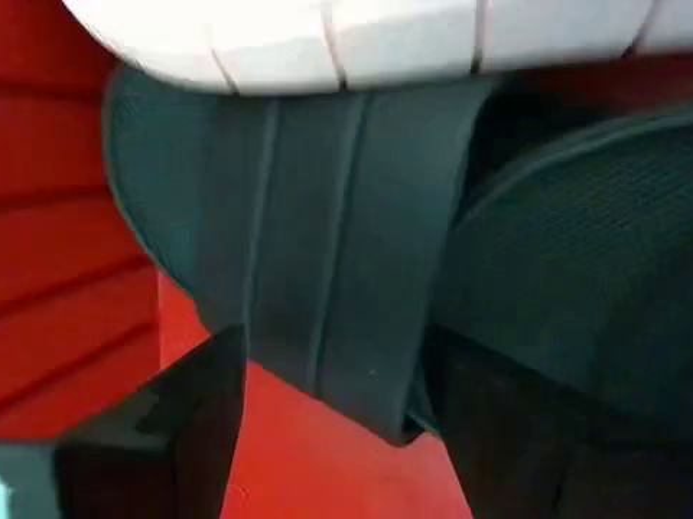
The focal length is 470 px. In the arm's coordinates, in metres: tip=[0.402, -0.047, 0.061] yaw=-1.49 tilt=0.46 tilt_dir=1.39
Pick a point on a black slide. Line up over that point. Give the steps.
Black slide: at (315, 274)
Spot straight below the gripper: (332, 340)
Error right in the image ≈ -0.005 m
Error up in the image ≈ 0.015 m
Image right, in the arm's axes = (cos(yaw), sin(yaw)) = (cos(-1.49), sin(-1.49)) = (0.081, -0.997)
Image up, in the arm's axes = (-sin(yaw), cos(yaw)) = (0.997, 0.081)
Move = error right × image right + error up × image up = -0.005 × (0.081, -0.997) + 0.015 × (0.997, 0.081) = (0.015, 0.006) m
New position = tip + move = (0.402, -0.047) + (0.015, 0.006) = (0.417, -0.041) m
Length of the move = √(0.015² + 0.006²) = 0.016 m
Lined up before the move (within 0.02 m)? 0.016 < 0.02, so yes
